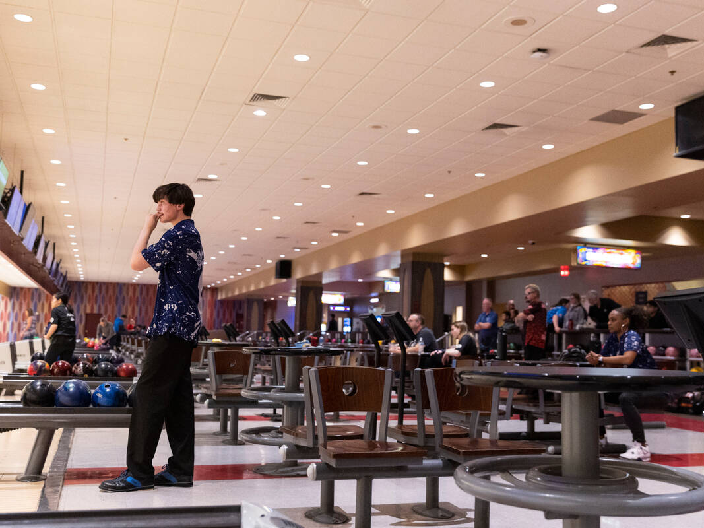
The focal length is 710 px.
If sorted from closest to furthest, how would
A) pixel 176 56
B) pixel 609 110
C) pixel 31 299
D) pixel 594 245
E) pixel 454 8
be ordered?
pixel 454 8 → pixel 176 56 → pixel 609 110 → pixel 594 245 → pixel 31 299

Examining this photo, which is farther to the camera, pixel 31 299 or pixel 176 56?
pixel 31 299

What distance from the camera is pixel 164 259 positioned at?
366cm

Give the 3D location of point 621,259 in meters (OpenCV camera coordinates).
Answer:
(5.45, -0.09, 14.30)

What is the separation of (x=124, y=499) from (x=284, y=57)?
457cm

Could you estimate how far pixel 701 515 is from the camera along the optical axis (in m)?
3.72

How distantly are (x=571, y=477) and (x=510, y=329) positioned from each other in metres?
8.64

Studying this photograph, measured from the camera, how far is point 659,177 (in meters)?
8.38

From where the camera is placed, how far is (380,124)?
29.1 ft

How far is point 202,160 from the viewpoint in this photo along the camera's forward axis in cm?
1091

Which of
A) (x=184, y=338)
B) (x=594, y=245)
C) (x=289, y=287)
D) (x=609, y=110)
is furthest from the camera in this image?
(x=289, y=287)

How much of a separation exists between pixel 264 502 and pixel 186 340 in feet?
3.16

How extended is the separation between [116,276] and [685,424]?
92.8 feet

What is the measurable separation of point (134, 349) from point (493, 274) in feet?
33.4

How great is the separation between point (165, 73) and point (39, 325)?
29604 millimetres

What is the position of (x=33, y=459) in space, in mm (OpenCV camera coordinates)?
(-1892, 1160, 4245)

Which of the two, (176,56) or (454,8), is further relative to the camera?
(176,56)

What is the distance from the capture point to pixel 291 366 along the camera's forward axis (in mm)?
4918

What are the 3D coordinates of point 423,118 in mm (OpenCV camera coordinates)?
(871, -1761, 8593)

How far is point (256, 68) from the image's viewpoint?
23.4 ft

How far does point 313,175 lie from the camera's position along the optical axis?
11.7 meters

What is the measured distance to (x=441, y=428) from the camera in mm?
3227

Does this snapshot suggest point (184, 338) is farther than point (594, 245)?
No
